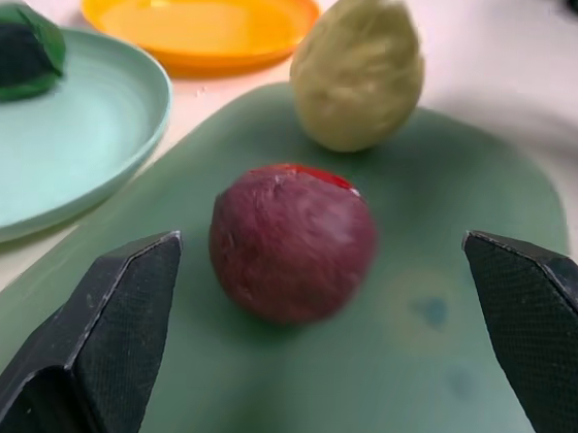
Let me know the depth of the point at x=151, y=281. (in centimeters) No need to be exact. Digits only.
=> 8
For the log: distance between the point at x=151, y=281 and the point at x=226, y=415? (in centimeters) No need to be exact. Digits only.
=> 7
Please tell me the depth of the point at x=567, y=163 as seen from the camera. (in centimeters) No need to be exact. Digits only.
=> 26
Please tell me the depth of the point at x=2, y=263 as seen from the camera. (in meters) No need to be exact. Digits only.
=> 0.17
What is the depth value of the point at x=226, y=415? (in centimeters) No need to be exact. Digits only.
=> 13
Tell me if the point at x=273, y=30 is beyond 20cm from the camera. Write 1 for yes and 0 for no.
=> 1
